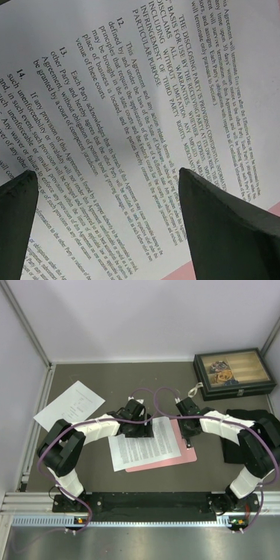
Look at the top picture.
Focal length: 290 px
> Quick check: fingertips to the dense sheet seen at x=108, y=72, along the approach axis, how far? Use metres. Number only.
0.037
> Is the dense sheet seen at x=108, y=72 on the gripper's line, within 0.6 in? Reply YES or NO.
NO
